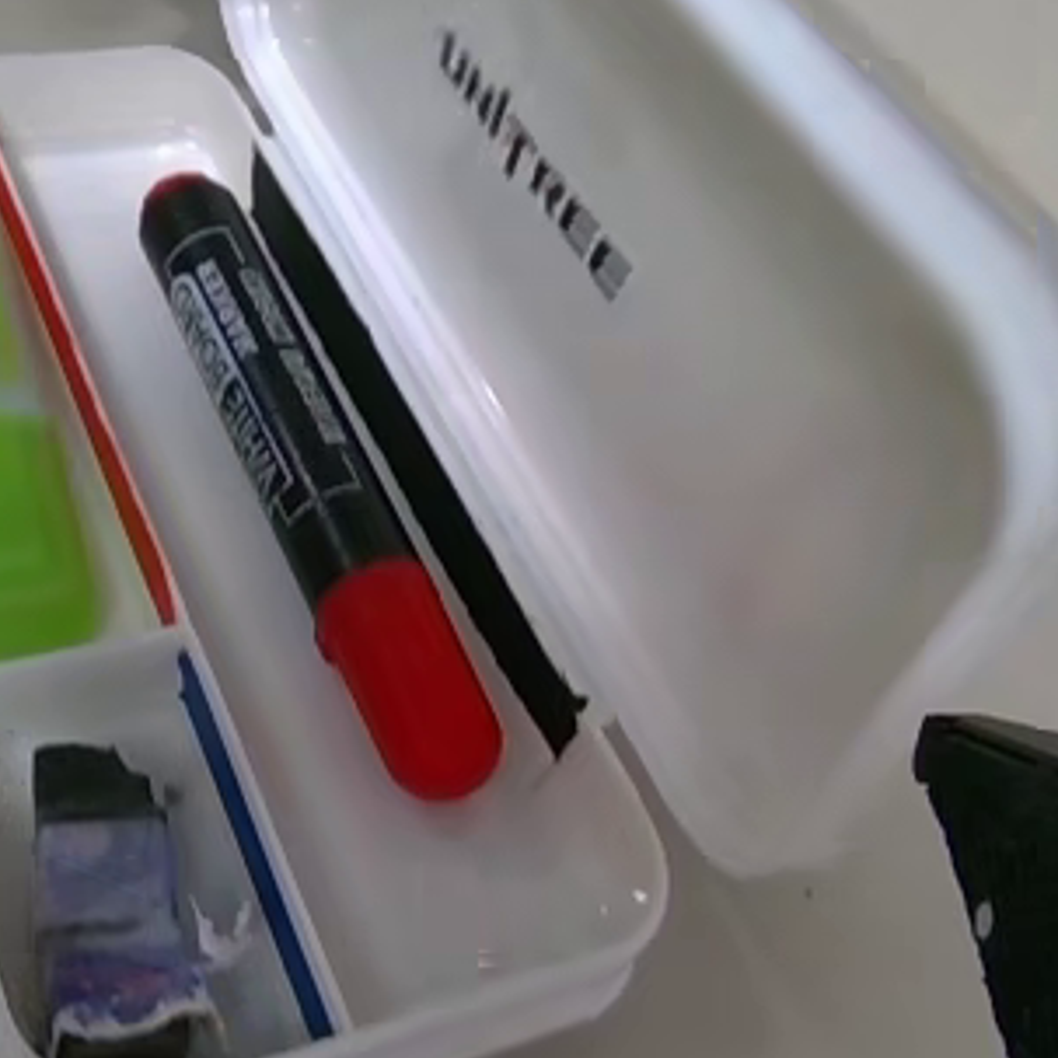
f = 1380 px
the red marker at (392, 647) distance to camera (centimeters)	19.0
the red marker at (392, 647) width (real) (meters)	0.017
